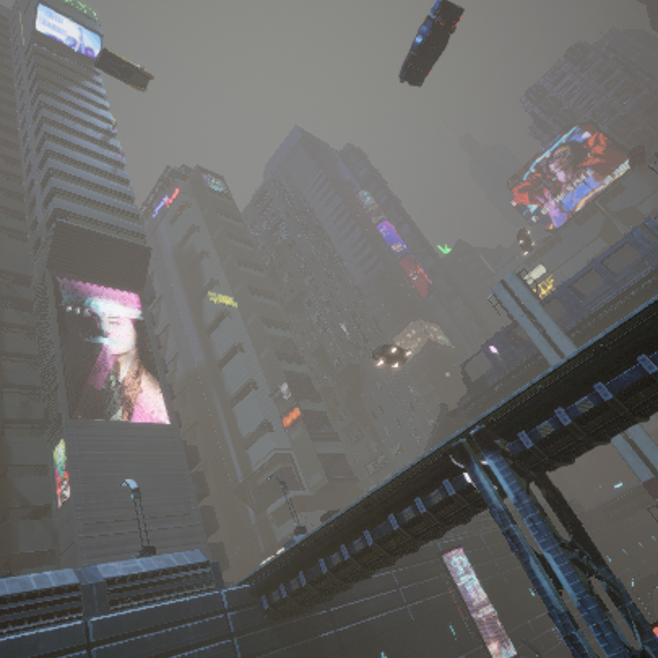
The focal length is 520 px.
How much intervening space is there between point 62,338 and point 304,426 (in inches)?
1159

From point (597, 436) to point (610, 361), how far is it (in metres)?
2.60

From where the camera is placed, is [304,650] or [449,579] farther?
[449,579]

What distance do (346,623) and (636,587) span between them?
37962 mm

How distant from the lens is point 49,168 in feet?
153

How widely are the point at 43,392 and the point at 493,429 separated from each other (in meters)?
34.0

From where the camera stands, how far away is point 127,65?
38272 mm

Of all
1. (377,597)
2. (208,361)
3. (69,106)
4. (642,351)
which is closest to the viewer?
(642,351)

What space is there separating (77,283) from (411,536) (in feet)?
200

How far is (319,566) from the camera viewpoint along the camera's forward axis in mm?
21511

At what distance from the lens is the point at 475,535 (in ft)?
131

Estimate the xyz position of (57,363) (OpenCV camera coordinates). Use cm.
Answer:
(-2039, 254, 3712)

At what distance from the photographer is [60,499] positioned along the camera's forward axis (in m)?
50.3

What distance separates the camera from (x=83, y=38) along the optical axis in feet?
217

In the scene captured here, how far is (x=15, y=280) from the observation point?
43666mm

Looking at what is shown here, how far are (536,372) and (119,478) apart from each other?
32.3 meters

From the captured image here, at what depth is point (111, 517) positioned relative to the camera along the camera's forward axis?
32.9 m

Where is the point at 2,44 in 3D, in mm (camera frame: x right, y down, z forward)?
(-45380, -39408, 66919)

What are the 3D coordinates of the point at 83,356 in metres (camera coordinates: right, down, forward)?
(-29.39, 3.26, 59.42)

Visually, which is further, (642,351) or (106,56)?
(106,56)

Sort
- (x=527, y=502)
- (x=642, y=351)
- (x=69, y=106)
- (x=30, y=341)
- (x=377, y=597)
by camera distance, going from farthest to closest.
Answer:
(x=69, y=106) → (x=30, y=341) → (x=377, y=597) → (x=527, y=502) → (x=642, y=351)

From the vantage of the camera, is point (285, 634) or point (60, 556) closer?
point (285, 634)

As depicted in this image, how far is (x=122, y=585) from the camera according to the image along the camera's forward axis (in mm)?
20312
